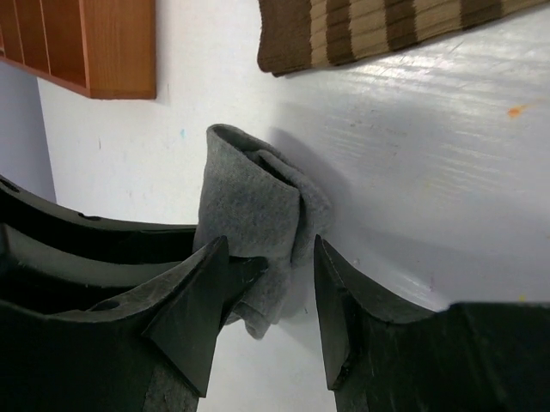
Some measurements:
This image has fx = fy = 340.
I'd like the distance from the camera to the surface at (125, 180). In cm, please.
Answer: 34.3 centimetres.
Answer this for the image: the surface at (94, 170) closer to the camera than the surface at (489, 131)?
Answer: No.
Distance of the surface at (292, 308) from the lens? In cm, please.
Answer: 20.9 centimetres.
Distance of the surface at (119, 112) from the lens? In cm, please.
Answer: 32.0 centimetres.
Judge whether the surface at (303, 33) lies more than 7 centimetres away from the camera.
Answer: Yes.
Kindly provide the distance between the surface at (125, 180) and the surface at (489, 131). In cm, please.
Answer: 32.4 centimetres.
Estimate how far from the lens the surface at (119, 222) is. In cm, please.
Answer: 16.0 centimetres.
Calculate the distance from the surface at (292, 308) to the surface at (94, 170). In cm, please.
Answer: 32.0 centimetres.
